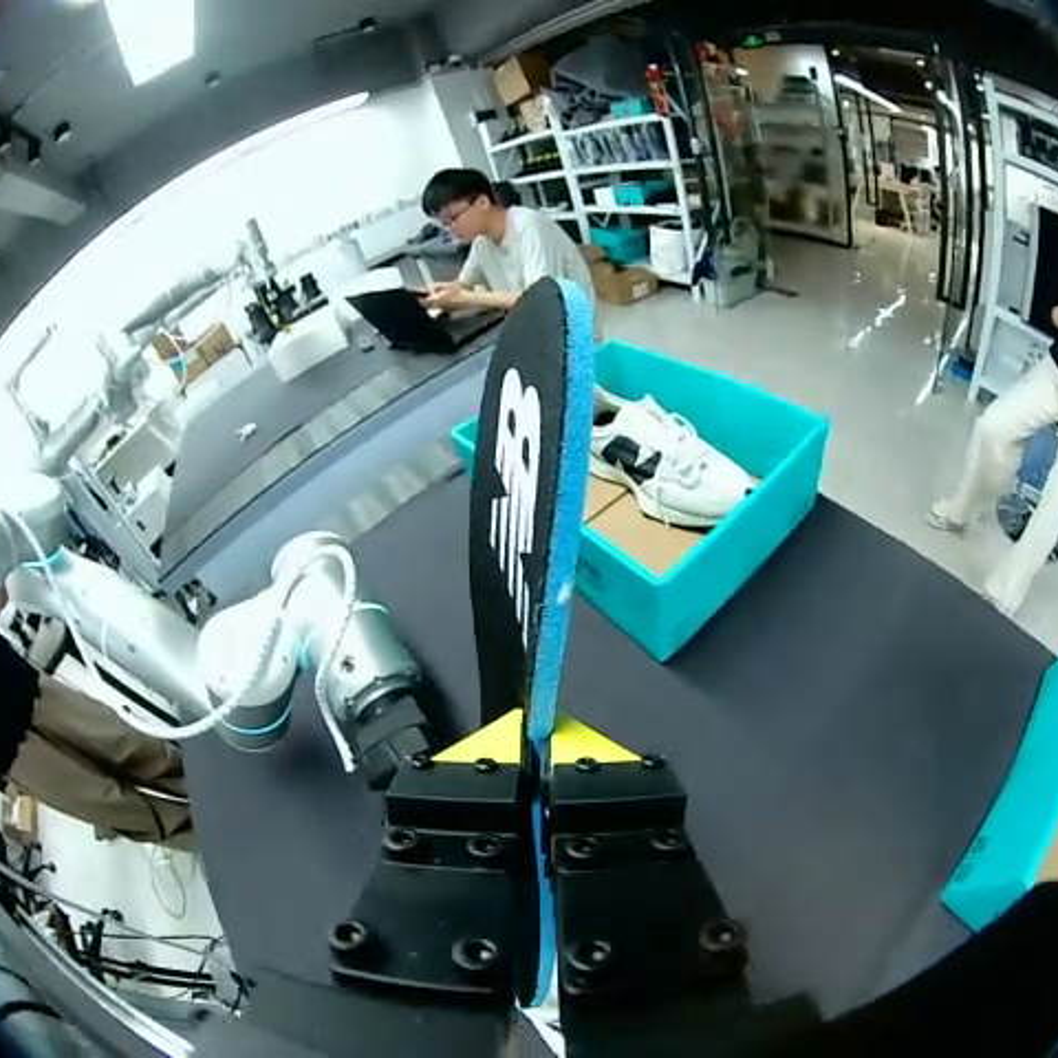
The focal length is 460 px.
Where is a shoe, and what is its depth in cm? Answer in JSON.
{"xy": [649, 450], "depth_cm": 55.9}
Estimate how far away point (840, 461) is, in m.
1.60
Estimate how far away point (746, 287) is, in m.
2.72
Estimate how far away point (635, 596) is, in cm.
41.0
